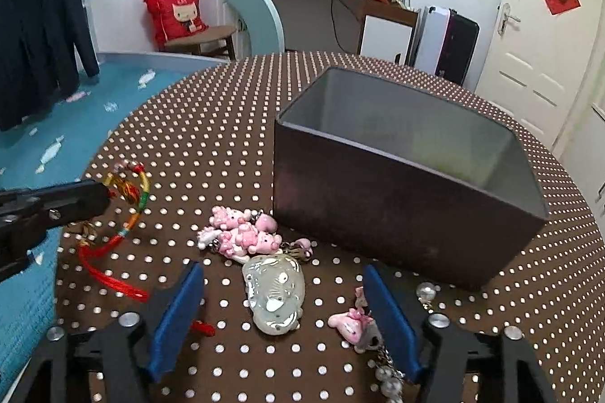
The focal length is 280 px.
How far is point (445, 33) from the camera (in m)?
1.180
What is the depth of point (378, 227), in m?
0.134
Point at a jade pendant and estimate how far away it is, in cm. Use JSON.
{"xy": [275, 292], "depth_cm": 12.5}
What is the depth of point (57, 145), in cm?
68.0
